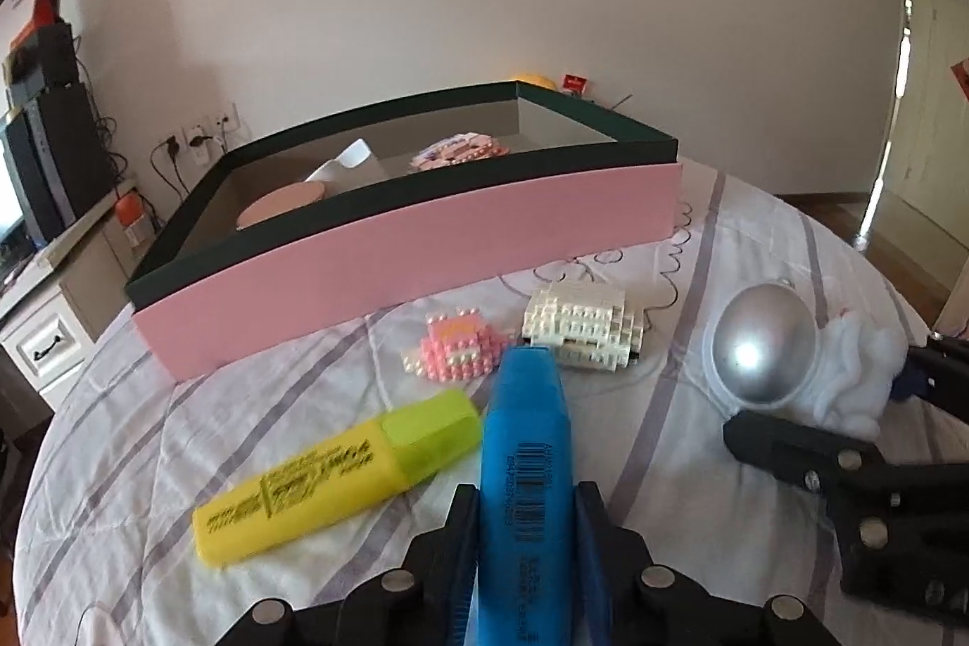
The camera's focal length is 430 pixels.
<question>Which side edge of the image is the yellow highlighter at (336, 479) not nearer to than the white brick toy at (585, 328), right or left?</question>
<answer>Right</answer>
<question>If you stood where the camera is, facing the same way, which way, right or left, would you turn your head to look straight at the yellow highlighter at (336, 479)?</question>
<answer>Left</answer>
